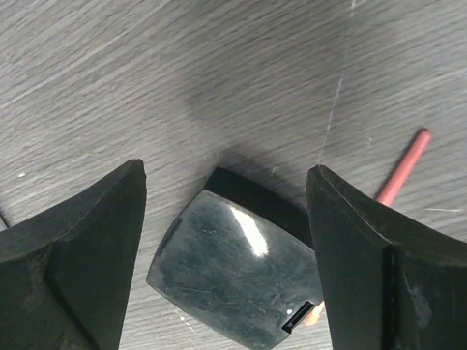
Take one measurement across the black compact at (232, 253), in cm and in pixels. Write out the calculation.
Physical size ≈ 6.5 cm
Opposite edges: (175, 219), (315, 304)
Size in the image = √((315 − 175)² + (304 − 219)²) = 164 px
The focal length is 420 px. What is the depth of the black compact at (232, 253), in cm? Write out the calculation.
Distance from the camera = focal length × physical size / size in the image = 420 × 6.5 / 164 = 16.6 cm
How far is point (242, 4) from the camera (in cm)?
14.6
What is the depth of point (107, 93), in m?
0.174
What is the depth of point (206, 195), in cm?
15.7
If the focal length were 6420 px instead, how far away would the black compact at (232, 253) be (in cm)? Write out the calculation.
Distance from the camera = focal length × physical size / size in the image = 6420 × 6.5 / 164 = 254.5 cm
